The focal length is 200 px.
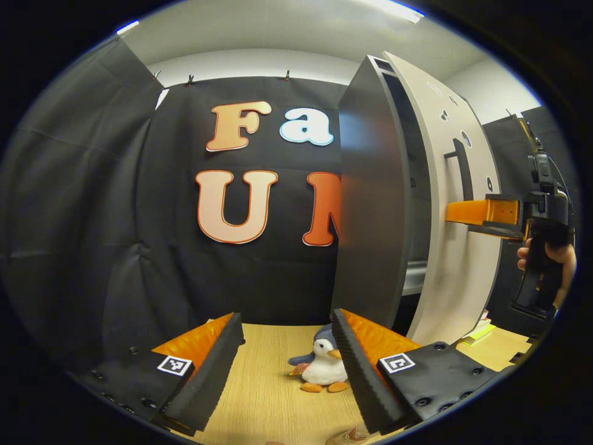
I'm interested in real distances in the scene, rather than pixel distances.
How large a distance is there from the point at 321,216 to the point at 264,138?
0.427 m

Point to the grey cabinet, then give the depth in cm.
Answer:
(369, 204), 42.4 cm

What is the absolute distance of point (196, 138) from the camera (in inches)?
27.74

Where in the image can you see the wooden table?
(261, 395)

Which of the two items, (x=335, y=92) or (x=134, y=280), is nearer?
(x=134, y=280)

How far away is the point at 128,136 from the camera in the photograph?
1.690ft

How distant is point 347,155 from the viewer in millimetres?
570

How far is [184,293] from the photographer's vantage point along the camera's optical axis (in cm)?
69.5

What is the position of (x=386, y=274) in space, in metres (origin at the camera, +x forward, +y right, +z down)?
(0.321, 0.166, 0.106)

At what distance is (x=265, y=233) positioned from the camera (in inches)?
28.11

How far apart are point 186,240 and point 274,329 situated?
1.723ft

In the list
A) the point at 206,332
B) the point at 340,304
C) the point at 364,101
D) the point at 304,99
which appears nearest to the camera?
the point at 206,332

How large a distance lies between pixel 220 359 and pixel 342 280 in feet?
1.681

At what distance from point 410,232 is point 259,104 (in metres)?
0.868

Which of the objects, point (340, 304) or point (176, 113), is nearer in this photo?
point (340, 304)

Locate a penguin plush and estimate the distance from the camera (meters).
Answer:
[322, 368], 0.323 meters

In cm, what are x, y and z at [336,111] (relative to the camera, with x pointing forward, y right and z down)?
(79.9, 20.4, -60.4)

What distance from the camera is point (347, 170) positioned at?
574mm

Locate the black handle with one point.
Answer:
(462, 169)

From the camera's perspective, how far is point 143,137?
23.84 inches

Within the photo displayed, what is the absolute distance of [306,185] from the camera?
0.733 m
